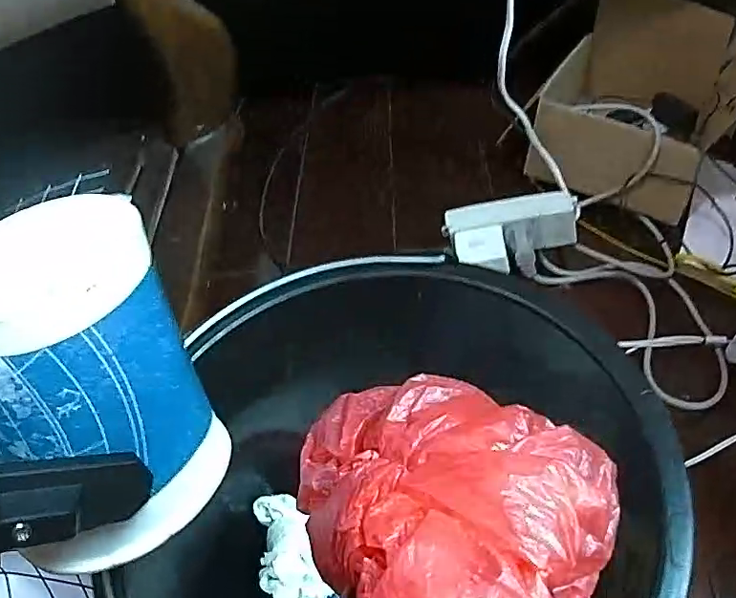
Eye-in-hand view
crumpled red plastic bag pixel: (465, 529)
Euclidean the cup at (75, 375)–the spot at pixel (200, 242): 449mm
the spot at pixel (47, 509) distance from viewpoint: 107mm
